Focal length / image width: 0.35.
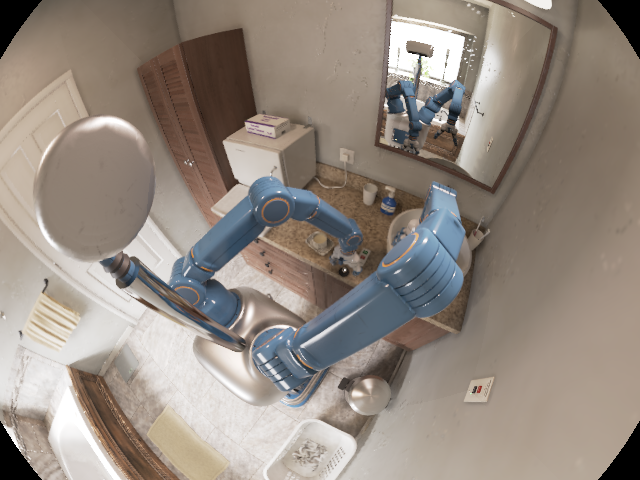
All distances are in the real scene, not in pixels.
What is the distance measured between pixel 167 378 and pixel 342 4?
8.706 ft

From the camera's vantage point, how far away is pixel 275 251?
47.93 inches

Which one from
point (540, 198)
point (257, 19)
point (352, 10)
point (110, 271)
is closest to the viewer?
point (110, 271)

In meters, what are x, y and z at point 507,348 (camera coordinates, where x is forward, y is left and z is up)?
(0.391, -0.502, -0.291)

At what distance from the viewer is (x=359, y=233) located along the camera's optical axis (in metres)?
0.683

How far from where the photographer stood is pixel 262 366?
387 mm

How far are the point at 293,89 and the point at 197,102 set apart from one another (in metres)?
0.500

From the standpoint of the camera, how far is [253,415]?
1203 mm

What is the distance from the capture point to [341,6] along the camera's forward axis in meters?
0.529

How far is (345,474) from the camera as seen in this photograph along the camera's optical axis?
75.7 centimetres

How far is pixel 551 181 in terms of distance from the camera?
40.1 cm

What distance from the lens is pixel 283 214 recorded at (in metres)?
0.494

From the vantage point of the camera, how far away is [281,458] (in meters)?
0.966

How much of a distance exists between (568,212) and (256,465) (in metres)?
2.113

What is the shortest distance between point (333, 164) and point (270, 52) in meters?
0.745

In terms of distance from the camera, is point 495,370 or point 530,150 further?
point 530,150

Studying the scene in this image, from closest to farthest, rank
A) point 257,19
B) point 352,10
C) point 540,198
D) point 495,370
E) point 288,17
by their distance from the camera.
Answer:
point 495,370 < point 540,198 < point 352,10 < point 288,17 < point 257,19

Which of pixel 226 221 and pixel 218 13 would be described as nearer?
pixel 226 221

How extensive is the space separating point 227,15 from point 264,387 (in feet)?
5.666

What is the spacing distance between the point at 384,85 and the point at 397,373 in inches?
67.07

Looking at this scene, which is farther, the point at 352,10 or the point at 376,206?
the point at 376,206

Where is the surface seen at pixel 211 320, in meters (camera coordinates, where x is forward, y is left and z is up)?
(0.410, 0.230, -0.171)

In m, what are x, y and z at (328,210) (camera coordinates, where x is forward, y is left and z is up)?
(0.583, -0.023, 0.078)
